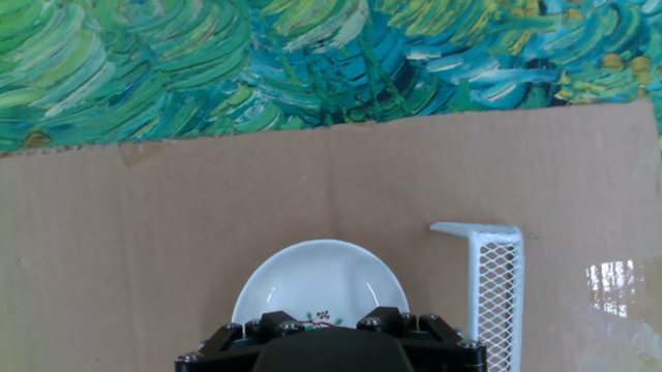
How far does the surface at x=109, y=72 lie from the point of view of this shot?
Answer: 27.4 cm
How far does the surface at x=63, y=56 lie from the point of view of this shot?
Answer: 27.1 cm
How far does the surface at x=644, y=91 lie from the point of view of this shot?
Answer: 32.0 cm
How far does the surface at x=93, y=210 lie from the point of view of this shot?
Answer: 26.8 cm
